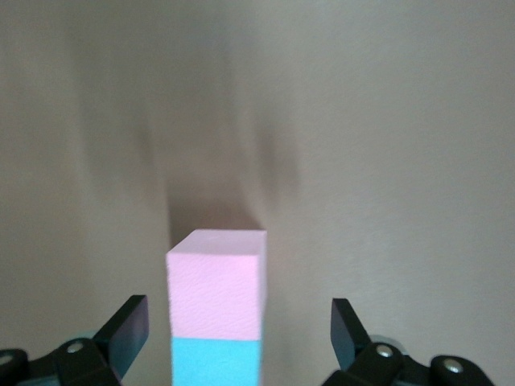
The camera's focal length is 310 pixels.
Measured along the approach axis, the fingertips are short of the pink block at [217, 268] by 1.4 inches.
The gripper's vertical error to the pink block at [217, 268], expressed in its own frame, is 0.5 inches up.
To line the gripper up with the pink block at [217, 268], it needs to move 0.7 inches to the left.
